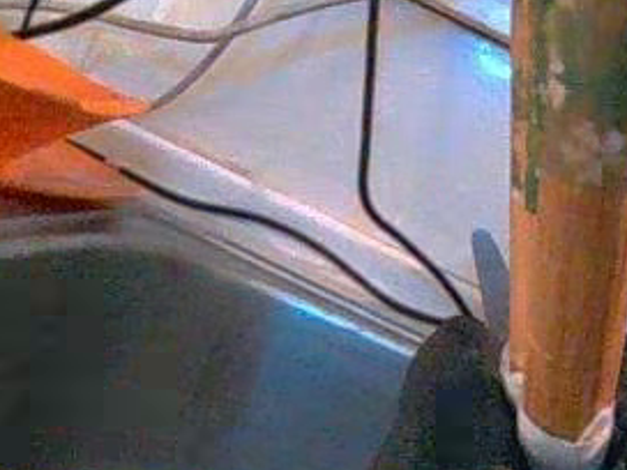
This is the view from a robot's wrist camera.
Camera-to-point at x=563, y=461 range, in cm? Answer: About 7.4 centimetres from the camera.
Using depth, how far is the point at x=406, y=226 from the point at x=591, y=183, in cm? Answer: About 58.3 centimetres.
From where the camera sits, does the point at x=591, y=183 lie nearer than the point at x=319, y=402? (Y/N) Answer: Y
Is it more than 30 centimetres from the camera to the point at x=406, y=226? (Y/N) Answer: Y
